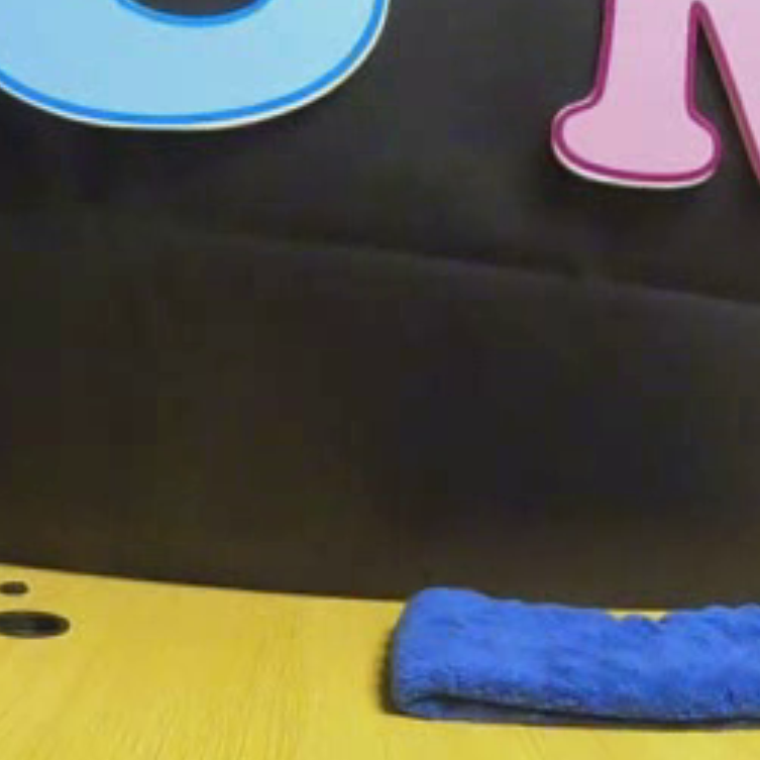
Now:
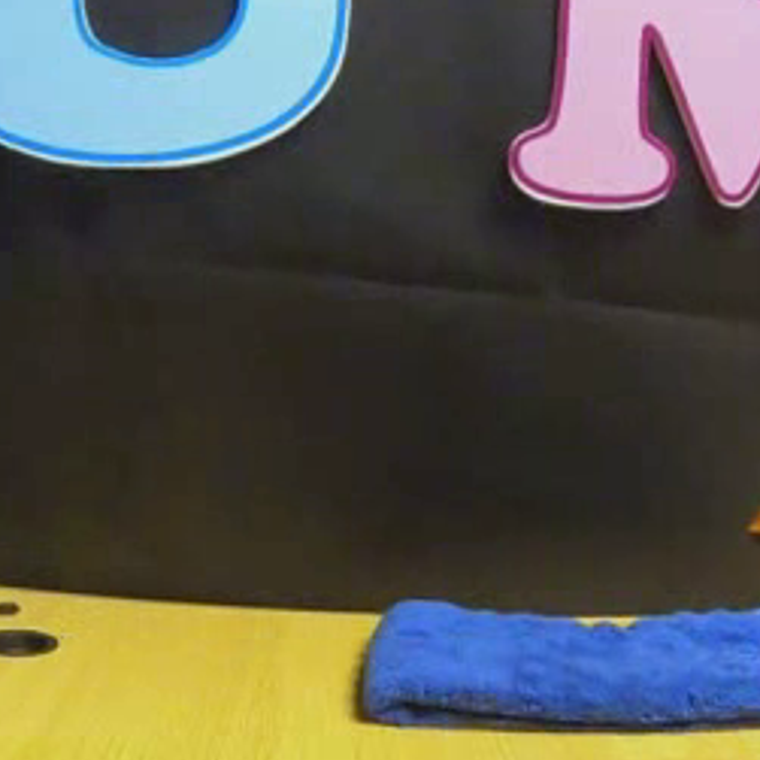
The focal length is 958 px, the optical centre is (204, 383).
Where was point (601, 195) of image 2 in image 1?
[645, 172]
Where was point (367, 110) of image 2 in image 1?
[407, 77]
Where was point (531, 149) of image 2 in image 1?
[575, 123]
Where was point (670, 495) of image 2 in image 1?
[707, 483]
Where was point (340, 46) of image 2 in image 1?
[381, 11]
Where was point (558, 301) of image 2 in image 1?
[598, 281]
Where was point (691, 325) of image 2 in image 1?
[732, 310]
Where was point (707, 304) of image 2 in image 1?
[748, 289]
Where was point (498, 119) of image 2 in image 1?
[541, 91]
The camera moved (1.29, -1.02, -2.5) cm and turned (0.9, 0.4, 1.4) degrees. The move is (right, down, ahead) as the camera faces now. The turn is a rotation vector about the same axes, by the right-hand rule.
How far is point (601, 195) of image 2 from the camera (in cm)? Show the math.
In image 1: (645, 172)
Lens distortion: too large to triangulate
Depth: about 60.0 cm
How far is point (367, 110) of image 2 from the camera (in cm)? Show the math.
In image 1: (407, 77)
Lens distortion: too large to triangulate
Depth: about 60.2 cm
